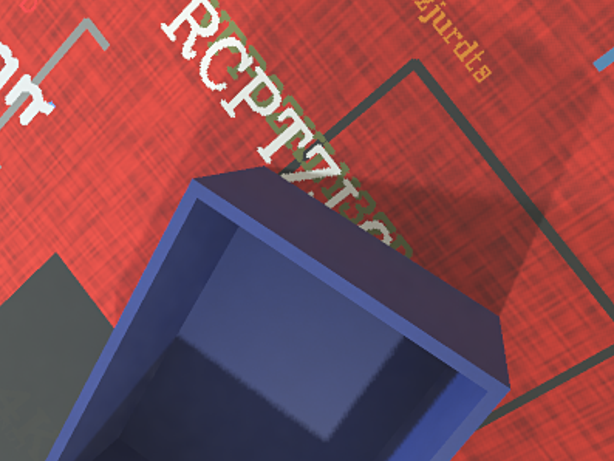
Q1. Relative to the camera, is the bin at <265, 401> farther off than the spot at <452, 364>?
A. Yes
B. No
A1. A

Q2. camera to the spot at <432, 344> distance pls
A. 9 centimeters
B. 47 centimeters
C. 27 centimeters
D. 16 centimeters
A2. D

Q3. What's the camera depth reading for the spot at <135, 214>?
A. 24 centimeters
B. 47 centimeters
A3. A

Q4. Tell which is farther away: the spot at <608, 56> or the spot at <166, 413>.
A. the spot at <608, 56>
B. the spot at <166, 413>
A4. B

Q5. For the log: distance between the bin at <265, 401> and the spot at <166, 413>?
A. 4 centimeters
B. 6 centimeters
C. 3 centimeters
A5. A

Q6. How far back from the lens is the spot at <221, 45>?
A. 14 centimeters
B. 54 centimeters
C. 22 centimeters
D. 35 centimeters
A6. C

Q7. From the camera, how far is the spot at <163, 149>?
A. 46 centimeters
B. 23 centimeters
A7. B

